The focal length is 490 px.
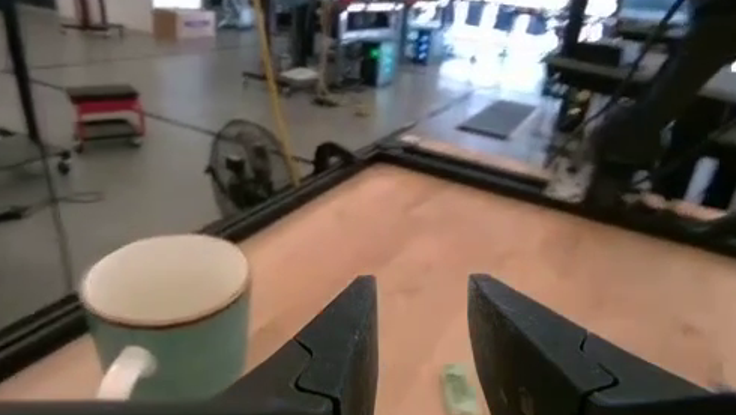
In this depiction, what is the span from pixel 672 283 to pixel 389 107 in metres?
4.055

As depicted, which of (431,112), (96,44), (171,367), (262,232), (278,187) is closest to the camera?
(171,367)

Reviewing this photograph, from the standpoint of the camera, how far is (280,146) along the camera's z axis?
1.895 m

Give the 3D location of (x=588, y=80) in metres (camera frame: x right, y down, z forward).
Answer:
(0.532, -0.307, 1.161)

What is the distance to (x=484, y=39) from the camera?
504.3 centimetres

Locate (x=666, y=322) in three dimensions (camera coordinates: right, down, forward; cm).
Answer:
(30.6, 11.8, 49.2)

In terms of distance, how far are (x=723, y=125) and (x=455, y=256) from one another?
2.620ft

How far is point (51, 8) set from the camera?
5649 millimetres

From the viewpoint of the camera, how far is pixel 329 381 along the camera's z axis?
0.204ft

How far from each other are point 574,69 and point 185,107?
11.406 feet

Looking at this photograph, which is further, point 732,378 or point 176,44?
point 176,44

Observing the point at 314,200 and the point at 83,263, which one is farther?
the point at 83,263

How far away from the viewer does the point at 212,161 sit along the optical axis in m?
2.011

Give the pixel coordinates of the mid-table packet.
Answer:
[458, 391]

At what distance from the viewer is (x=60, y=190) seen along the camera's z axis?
8.199 feet

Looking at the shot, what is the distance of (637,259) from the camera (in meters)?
0.606

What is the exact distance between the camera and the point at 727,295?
548 millimetres

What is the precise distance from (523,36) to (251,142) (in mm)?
3908
